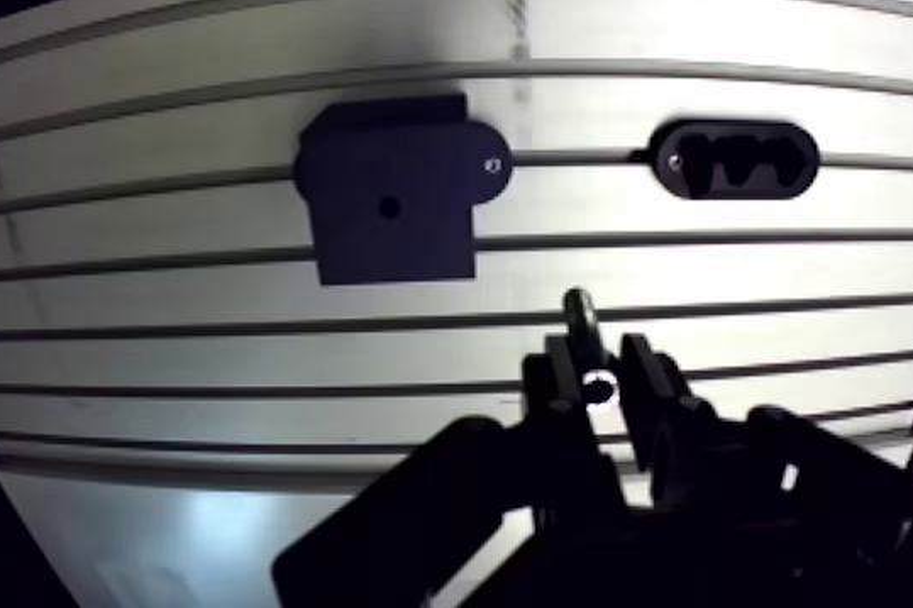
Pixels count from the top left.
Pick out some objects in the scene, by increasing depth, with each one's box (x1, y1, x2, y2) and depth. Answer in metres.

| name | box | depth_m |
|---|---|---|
| black oval socket holder | [295, 95, 512, 285] | 0.282 |
| black oval socket holder | [649, 120, 820, 200] | 0.327 |

